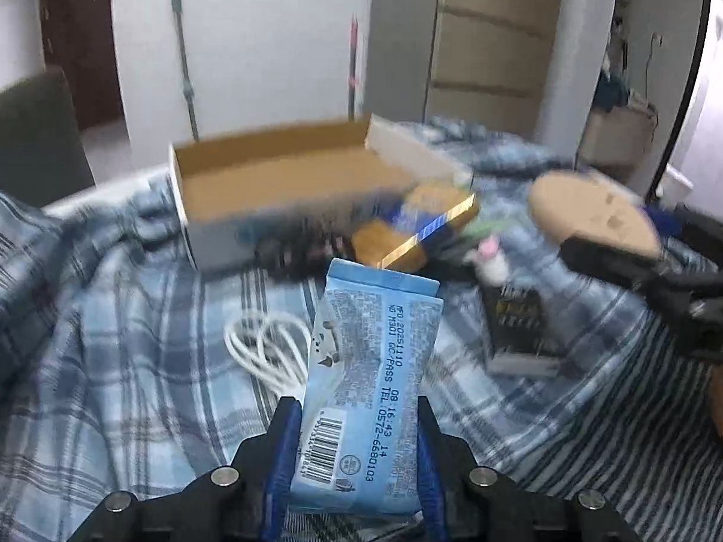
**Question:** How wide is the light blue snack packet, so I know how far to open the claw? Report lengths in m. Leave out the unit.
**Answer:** 0.033

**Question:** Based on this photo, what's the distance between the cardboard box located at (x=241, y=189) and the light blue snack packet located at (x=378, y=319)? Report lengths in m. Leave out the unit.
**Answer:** 0.284

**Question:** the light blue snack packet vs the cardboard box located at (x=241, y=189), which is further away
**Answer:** cardboard box

